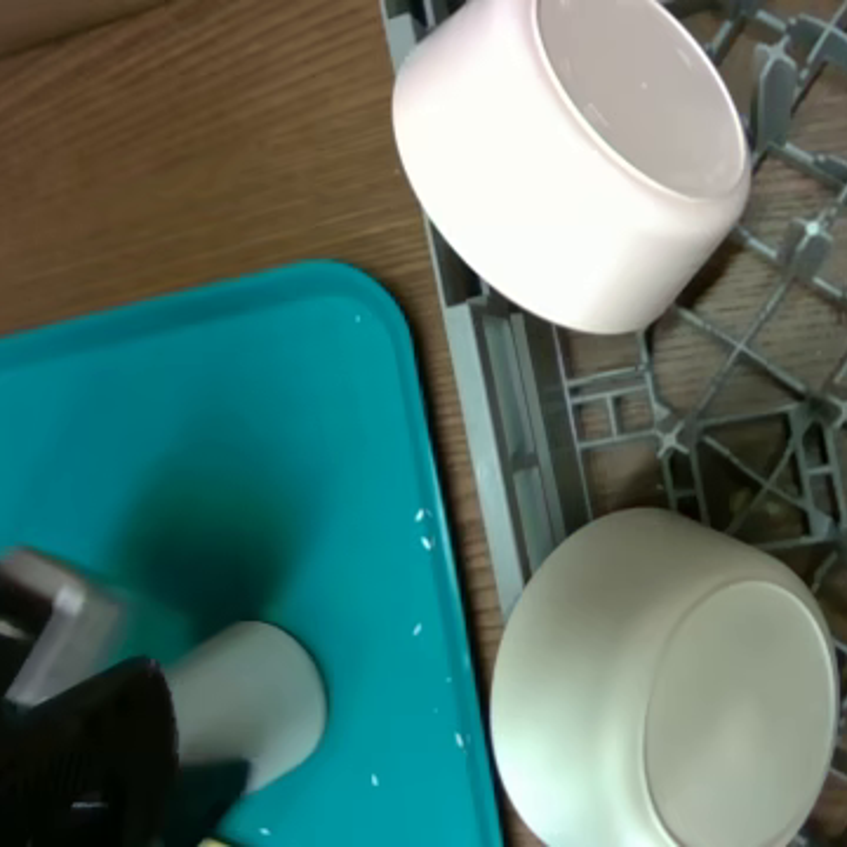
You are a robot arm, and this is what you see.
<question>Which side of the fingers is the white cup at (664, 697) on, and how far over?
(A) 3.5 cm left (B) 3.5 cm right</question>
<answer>(B)</answer>
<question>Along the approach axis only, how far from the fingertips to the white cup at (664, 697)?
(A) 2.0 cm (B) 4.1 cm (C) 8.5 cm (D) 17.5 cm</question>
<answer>(C)</answer>
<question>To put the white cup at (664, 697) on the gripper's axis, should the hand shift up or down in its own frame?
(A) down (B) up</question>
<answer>(A)</answer>
